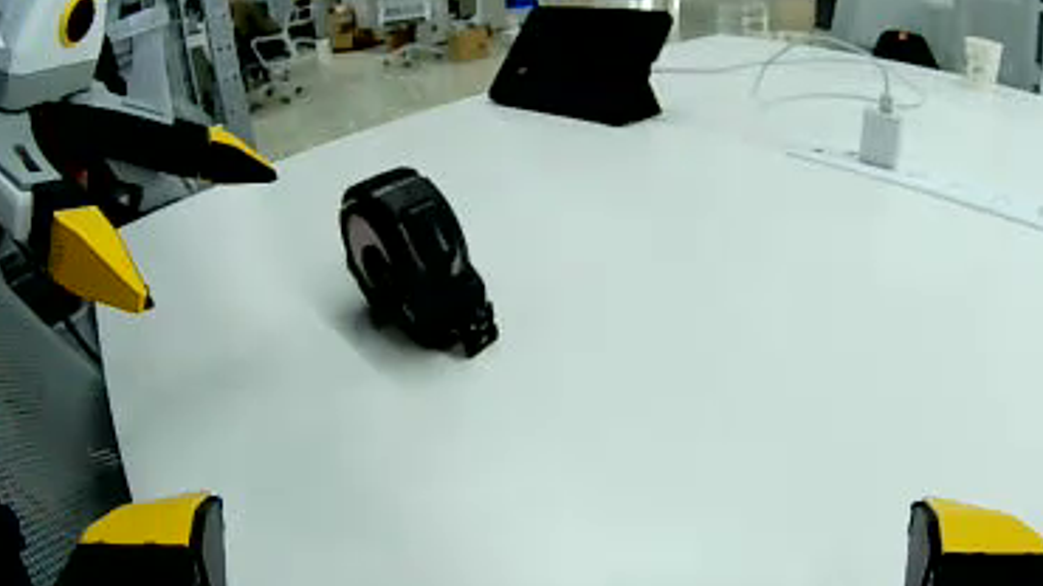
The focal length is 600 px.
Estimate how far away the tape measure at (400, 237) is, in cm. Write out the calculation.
Physical size: about 9.9 cm
Endpoints: (376, 175), (445, 348)
Apparent size = sqrt((445 - 376)^2 + (348 - 175)^2) = 186 px
Depth = focal length * physical size / apparent size = 600 * 9.9 / 186 = 31.9 cm
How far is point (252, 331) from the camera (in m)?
0.330
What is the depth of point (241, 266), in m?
0.406
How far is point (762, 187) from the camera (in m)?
0.475
